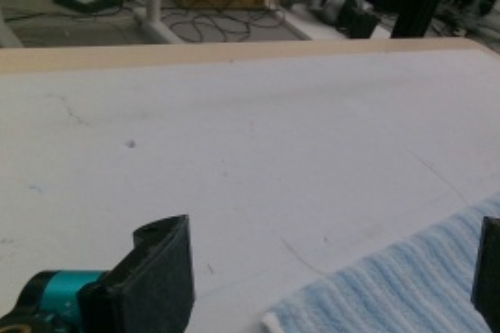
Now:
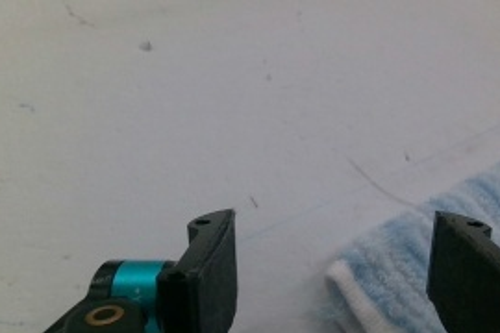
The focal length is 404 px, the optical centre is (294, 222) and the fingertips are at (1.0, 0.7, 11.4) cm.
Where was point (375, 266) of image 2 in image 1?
[295, 316]
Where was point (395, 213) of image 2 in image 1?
[312, 280]
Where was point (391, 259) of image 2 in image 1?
[306, 312]
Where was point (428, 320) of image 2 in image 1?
out of view
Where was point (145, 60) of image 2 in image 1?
[129, 155]
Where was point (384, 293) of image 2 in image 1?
out of view
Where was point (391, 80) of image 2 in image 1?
[318, 180]
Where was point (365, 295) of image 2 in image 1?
out of view
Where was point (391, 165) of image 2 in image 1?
[313, 245]
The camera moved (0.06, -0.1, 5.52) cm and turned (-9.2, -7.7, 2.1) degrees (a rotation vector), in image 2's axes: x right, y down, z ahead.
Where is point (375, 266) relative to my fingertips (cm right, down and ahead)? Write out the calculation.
In image 1: (295, 316)
Lens distortion: small
Corrected for the turn = (295, 316) rotated by (9.2, 7.7, -2.1) degrees = (351, 249)
Disparity in x = 351 − 375 = -24 px
Pixels from centre = 351 − 294 = 57 px
Depth = (focal length × move right − pixels from centre × move ahead) / disparity = (404 × 0.06 − 57 × 5.52) / (-24) = (24.24 − 314.64) / (-24) = -290.4 / (-24) = 12.1 cm
Right of the camera = (x − centre x) × depth / focal length = (375 − 294) × 12.1 / 404 = 2.4 cm
Down from the camera = (y − centre y) × depth / focal length = (266 − 222) × 12.1 / 404 = 1.3 cm
Offset = (right, down, depth) − fingertips = (2.4, 1.3, 12.1) − (1.0, 0.7, 11.4) = (1.4, 0.6, 0.7) cm
Between the fingers? maybe
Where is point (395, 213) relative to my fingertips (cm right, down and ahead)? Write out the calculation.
In image 1: (312, 280)
Lens distortion: small
Corrected for the turn = (312, 280) rotated by (9.2, 7.7, -2.1) degrees = (368, 213)
Disparity in x = 368 − 395 = -27 px
Pixels from centre = 368 − 294 = 74 px
Depth = (focal length × move right − pixels from centre × move ahead) / disparity = (404 × 0.06 − 74 × 5.52) / (-27) = (24.24 − 408.48) / (-27) = -384.24 / (-27) = 14.2 cm
Right of the camera = (x − centre x) × depth / focal length = (395 − 294) × 14.2 / 404 = 3.5 cm
Down from the camera = (y − centre y) × depth / focal length = (213 − 222) × 14.2 / 404 = -0.3 cm
Offset = (right, down, depth) − fingertips = (3.5, -0.3, 14.2) − (1.0, 0.7, 11.4) = (2.5, -1.0, 2.8) cm
Between the fingers? no
